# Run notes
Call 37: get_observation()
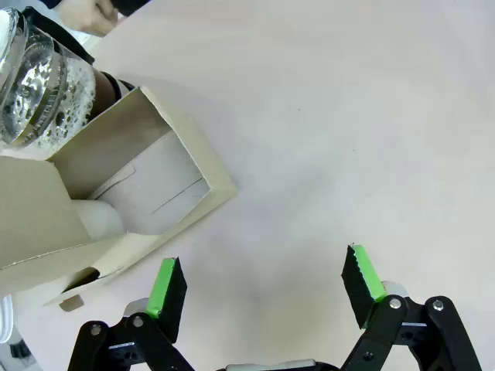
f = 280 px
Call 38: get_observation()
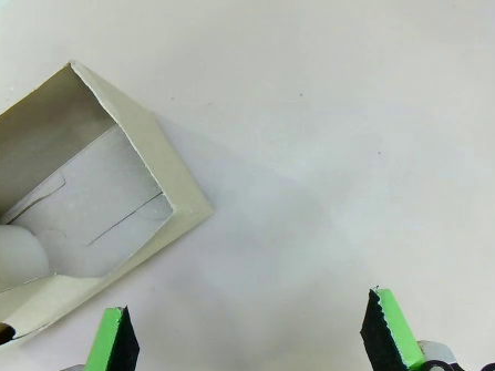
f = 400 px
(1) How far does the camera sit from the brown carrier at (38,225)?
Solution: About 24.9 centimetres
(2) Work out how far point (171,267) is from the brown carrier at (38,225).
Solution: About 10.0 centimetres
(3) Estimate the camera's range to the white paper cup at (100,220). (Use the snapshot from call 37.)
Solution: About 22.3 centimetres
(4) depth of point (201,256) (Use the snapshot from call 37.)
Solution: About 24.2 centimetres
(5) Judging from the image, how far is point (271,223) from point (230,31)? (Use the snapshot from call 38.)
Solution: About 12.7 centimetres
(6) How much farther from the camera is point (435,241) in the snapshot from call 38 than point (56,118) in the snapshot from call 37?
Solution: 6.7 centimetres
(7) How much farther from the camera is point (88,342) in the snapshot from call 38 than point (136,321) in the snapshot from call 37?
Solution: 14.9 centimetres
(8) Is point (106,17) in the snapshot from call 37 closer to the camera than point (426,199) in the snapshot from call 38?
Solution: Nope
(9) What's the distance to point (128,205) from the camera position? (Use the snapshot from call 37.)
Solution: About 25.6 centimetres
